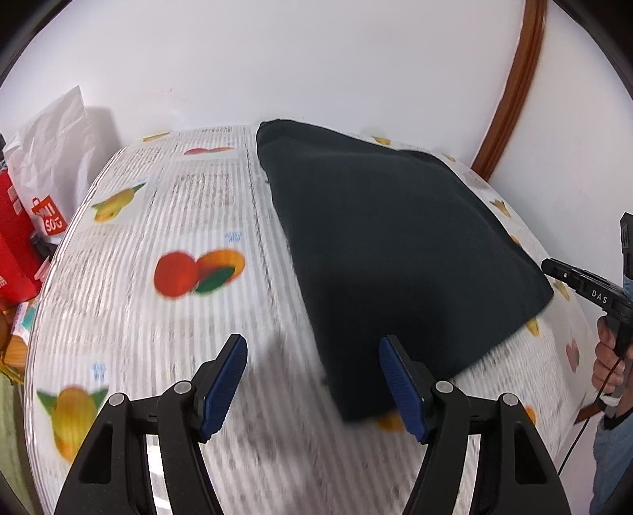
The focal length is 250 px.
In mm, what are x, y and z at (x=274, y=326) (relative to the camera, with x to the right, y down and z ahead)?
(-29, 49, 166)

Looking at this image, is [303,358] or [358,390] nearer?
[358,390]

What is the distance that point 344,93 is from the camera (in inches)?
16.95

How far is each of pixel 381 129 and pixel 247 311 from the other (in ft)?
1.745

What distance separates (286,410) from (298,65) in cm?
52.5

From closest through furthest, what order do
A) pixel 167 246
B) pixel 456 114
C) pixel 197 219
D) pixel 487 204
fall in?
pixel 167 246 < pixel 197 219 < pixel 487 204 < pixel 456 114

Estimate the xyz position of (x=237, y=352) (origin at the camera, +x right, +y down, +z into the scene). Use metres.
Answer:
(-0.035, 0.042, 0.098)

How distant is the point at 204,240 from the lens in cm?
20.8

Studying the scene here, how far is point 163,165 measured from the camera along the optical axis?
282 millimetres

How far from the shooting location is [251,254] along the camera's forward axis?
0.680ft

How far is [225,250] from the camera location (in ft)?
0.670

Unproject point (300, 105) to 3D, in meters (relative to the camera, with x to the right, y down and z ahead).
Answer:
(-0.031, -0.313, 0.430)

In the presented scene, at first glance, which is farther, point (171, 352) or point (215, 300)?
point (215, 300)

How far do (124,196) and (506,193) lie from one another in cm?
92.1

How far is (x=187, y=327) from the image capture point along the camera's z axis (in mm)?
150

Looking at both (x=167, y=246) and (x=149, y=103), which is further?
(x=149, y=103)

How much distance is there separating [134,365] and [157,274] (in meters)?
0.080

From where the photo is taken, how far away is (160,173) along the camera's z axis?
10.54 inches

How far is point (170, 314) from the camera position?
0.152 metres

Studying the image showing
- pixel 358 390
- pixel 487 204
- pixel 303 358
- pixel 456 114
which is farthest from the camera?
pixel 456 114

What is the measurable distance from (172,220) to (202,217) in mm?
34

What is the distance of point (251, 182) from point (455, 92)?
0.598m

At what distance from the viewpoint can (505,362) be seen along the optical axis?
0.170 metres
